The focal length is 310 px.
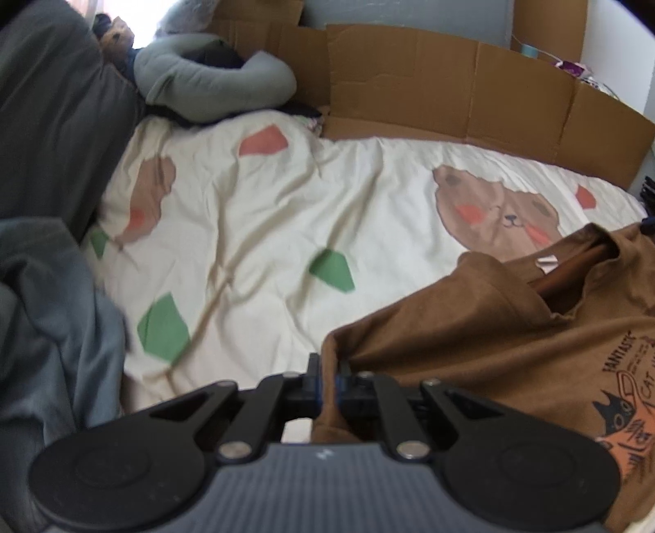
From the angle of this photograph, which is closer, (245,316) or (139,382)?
(139,382)

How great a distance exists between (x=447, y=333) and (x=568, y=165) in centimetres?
62.4

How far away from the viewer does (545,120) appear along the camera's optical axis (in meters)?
0.418

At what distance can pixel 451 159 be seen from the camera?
426 millimetres

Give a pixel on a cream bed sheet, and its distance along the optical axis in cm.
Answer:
(267, 212), 33.4 cm

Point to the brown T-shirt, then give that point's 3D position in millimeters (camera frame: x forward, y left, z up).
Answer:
(470, 327), at (160, -85, -23)

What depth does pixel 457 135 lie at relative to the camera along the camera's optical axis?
1.766 ft

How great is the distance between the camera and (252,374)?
0.239 m

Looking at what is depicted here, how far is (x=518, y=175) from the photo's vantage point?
40.9cm

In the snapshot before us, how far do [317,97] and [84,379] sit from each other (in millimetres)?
662

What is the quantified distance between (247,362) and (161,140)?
0.366 metres

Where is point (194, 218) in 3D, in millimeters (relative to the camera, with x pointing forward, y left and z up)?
(329, 154, 82)

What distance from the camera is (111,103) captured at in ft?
1.017

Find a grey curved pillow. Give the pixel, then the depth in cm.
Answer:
(204,81), 34.1 cm

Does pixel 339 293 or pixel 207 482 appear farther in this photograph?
pixel 339 293

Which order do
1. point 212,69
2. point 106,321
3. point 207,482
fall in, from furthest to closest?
point 212,69 > point 106,321 > point 207,482

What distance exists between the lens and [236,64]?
437mm

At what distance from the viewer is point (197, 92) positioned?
1.134 feet

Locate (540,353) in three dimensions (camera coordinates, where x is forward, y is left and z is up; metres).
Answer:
(0.156, -0.140, -0.042)

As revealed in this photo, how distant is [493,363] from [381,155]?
14.33 inches
